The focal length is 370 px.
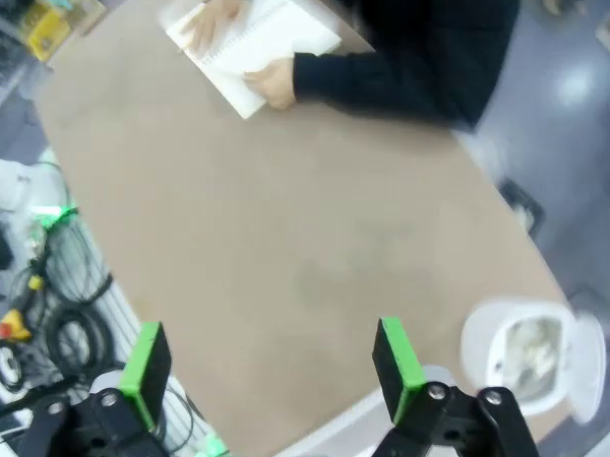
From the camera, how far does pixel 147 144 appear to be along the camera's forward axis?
2.005ft

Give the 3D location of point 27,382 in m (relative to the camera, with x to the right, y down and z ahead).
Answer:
(-0.733, 0.399, 0.717)

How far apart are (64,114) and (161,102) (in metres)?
0.261

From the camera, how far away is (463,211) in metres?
0.522

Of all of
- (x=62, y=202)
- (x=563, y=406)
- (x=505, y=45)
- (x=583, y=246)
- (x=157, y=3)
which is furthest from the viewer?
(x=583, y=246)

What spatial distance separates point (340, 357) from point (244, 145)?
1.195 ft

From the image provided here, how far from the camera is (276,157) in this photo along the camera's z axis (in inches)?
22.50

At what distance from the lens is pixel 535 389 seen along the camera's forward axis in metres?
0.403

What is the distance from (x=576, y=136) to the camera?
4.308ft

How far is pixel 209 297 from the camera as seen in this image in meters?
0.571

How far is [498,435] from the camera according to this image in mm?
74

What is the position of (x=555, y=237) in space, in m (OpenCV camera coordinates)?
(1.045, 0.027, 1.296)

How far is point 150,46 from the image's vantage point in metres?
0.629

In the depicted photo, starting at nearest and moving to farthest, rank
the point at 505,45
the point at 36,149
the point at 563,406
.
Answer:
the point at 505,45 → the point at 563,406 → the point at 36,149

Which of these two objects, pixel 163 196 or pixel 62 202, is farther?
pixel 62 202

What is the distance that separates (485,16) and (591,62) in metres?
1.618

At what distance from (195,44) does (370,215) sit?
0.443 m

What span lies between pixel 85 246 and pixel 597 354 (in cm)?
95.8

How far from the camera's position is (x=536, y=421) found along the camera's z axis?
467 millimetres

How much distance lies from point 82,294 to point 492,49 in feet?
3.085

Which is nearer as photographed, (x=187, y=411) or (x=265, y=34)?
(x=265, y=34)

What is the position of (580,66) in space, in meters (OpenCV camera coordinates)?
(1.343, -0.809, 1.324)

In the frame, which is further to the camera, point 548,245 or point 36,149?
point 36,149
